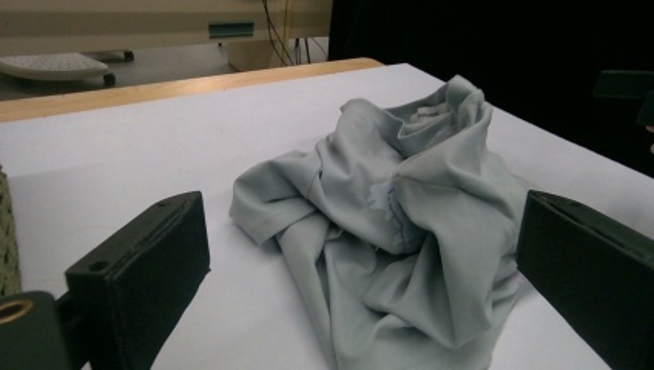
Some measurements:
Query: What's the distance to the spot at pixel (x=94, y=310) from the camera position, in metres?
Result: 0.06 metres
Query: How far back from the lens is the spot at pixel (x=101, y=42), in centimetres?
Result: 124 centimetres
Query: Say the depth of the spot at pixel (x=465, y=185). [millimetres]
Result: 206 millimetres
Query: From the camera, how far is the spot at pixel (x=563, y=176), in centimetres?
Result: 42 centimetres
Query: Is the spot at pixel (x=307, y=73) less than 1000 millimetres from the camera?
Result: yes
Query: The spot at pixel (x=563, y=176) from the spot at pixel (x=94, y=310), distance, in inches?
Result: 19 inches
